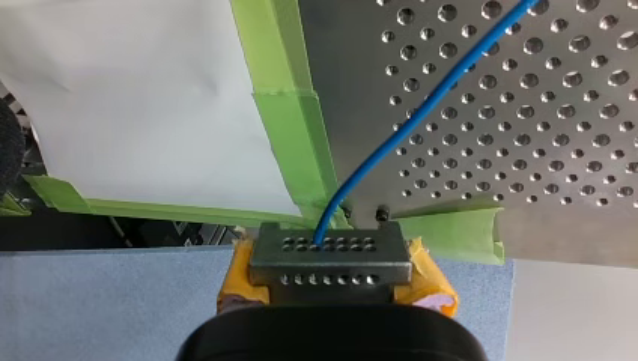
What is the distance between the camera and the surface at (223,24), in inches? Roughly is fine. The surface at (223,24) sits about 10 in away.
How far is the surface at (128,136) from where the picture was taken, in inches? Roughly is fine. Roughly 14 in from the viewpoint.
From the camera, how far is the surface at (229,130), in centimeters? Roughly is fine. Its depth is about 33 cm.
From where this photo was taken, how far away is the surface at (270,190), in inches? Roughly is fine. 14 in or so.
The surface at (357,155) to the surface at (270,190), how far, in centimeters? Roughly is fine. 9 cm
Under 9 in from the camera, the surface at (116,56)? No
